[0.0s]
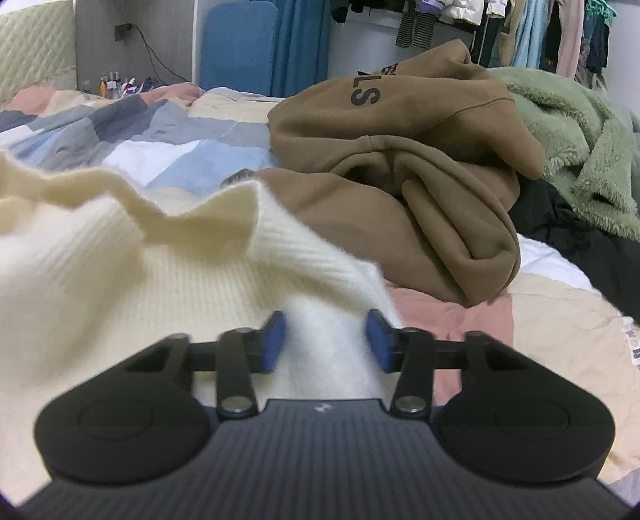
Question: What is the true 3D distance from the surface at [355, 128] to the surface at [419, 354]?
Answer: 31.1 cm.

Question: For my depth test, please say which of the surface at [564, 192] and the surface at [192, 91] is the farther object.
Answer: The surface at [192, 91].

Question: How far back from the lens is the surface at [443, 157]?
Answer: 25.8 cm.

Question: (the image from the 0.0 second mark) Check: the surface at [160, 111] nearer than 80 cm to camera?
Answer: Yes.

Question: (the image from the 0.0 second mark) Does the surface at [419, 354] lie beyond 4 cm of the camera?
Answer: Yes.

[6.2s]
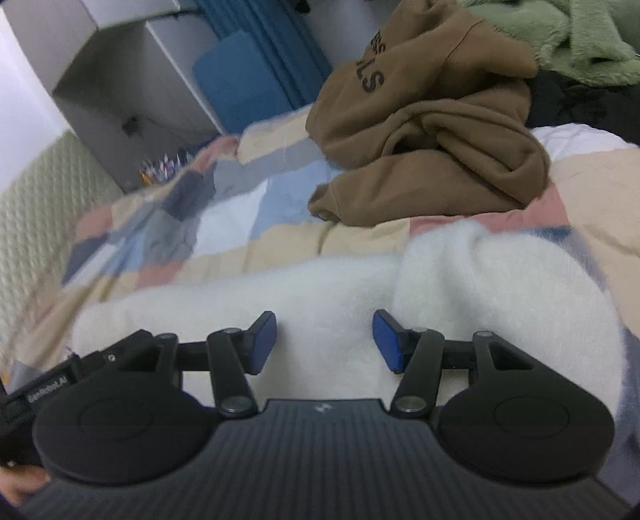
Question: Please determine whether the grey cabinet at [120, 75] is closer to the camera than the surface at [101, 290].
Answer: No.

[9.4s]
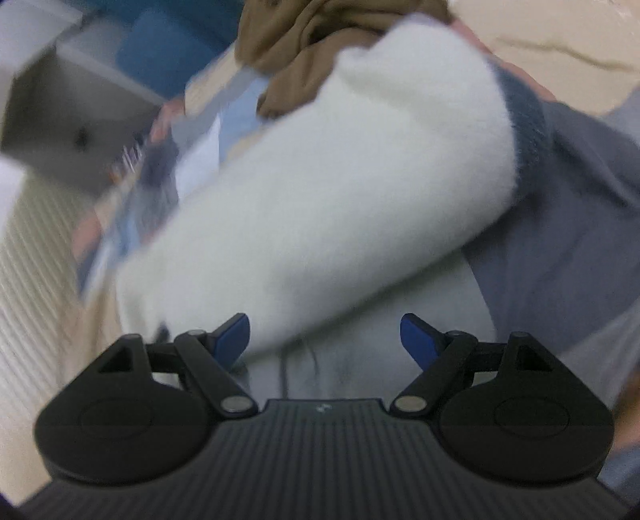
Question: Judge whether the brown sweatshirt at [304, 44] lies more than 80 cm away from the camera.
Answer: No.

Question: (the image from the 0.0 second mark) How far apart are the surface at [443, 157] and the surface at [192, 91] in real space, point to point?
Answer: 70.4 cm.

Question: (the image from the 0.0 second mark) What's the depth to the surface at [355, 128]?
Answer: 33.6 cm.

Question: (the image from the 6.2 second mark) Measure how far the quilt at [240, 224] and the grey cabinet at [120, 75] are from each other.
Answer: 151.3 cm.

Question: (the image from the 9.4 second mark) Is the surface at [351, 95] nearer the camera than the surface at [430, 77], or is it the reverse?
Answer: The surface at [430, 77].

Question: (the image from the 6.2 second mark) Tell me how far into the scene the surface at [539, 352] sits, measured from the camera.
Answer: 9.9 cm.

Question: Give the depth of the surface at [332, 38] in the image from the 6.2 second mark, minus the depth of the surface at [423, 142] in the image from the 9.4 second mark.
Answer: 170.3 cm.

